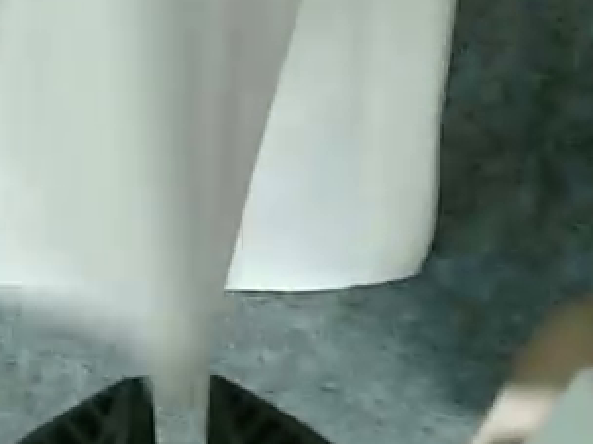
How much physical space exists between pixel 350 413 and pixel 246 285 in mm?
40

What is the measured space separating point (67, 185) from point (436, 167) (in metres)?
0.08

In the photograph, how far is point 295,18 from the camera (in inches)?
7.05

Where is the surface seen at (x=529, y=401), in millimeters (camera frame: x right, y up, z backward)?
(54, -42, -212)

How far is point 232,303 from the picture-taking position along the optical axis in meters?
0.20

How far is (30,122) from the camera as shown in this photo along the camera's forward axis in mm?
183

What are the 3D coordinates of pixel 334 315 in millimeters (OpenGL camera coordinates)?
(9, -21, -201)

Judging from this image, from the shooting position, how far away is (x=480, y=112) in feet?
0.62

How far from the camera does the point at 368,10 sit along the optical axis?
0.18 m

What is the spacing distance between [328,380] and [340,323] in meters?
0.01

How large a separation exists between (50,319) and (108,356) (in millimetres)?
16

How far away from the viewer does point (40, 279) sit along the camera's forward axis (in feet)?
0.64

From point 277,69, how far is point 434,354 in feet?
0.24

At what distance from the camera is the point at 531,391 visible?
0.21 m

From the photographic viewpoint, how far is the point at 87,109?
0.18m

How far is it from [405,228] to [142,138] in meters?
0.06

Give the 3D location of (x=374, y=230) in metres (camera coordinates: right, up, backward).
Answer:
(0.017, -0.002, -0.195)

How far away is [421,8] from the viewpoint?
7.09 inches
